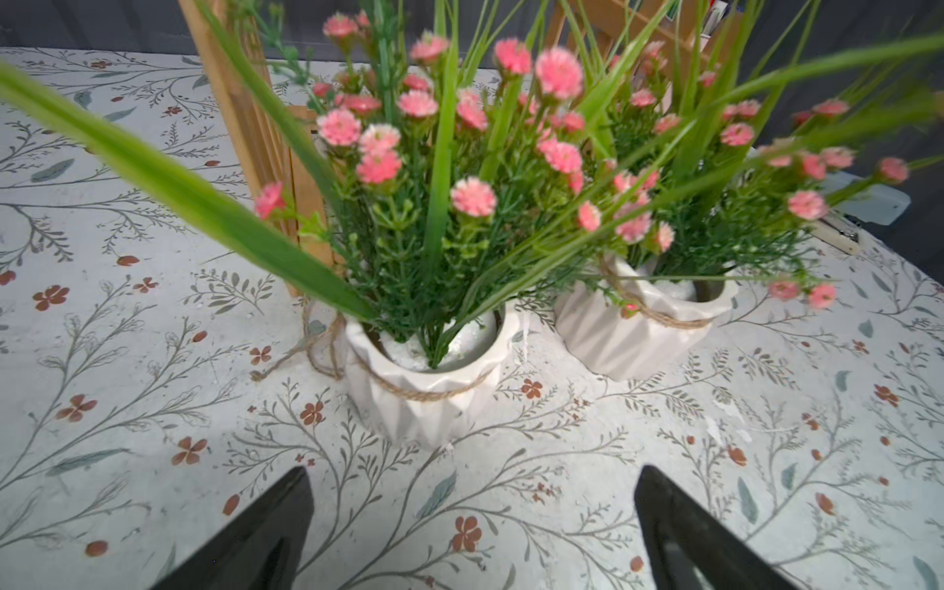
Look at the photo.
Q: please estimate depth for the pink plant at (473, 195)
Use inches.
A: 2.9 in
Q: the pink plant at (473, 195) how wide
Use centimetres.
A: 1.0 cm
